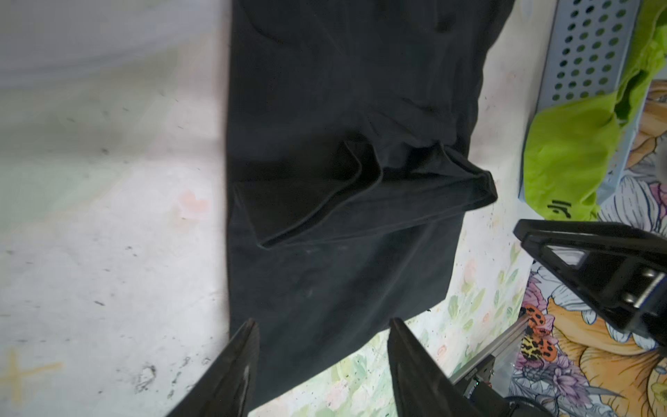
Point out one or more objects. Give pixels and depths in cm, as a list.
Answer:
- black T-shirt (343,108): 17.7 cm

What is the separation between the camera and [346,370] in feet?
0.889

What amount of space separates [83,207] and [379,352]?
0.318 meters

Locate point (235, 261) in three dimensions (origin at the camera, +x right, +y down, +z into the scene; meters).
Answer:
(-0.062, 0.039, 0.161)

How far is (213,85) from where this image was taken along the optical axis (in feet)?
0.465

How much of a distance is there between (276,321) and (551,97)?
491mm

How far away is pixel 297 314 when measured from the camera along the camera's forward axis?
0.625 ft

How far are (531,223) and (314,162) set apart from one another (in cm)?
22.1

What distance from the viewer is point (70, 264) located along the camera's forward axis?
0.125m

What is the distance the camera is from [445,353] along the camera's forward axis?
1.329 feet

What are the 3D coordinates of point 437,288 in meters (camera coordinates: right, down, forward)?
(0.144, 0.105, 0.298)

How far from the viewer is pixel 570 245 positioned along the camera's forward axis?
0.193m

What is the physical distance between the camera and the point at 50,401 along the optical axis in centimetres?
13.3

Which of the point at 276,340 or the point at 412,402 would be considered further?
the point at 276,340

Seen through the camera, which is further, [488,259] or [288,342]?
[488,259]

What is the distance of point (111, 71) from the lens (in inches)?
4.63

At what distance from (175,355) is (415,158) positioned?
25.0 centimetres
